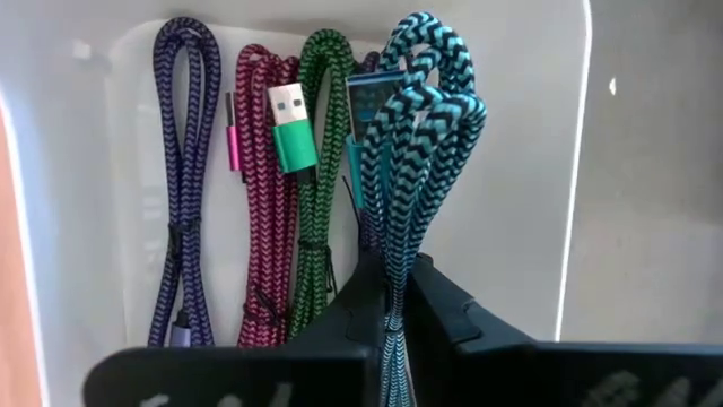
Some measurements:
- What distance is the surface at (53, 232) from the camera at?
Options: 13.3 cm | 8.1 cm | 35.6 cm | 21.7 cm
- 13.3 cm
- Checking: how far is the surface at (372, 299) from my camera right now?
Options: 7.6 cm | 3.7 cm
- 7.6 cm
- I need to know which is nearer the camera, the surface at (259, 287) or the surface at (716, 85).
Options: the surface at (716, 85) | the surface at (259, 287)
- the surface at (259, 287)
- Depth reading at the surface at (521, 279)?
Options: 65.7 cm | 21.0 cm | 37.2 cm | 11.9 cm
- 11.9 cm
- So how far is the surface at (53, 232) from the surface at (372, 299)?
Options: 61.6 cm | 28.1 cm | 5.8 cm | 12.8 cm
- 12.8 cm
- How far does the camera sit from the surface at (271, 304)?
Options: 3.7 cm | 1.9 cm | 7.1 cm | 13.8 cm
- 13.8 cm
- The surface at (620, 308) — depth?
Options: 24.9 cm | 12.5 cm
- 24.9 cm
